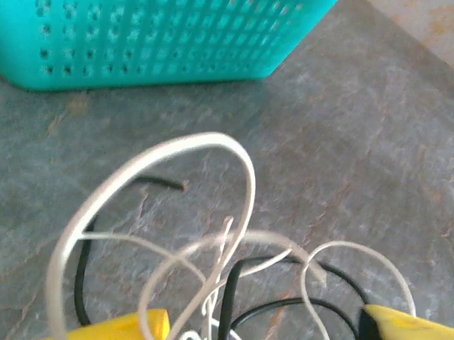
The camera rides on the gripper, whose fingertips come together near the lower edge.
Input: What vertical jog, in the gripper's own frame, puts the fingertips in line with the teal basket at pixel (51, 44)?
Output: Up 7.2 cm
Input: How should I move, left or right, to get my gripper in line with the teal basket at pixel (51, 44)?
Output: Left
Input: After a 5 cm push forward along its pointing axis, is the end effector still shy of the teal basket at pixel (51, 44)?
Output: Yes
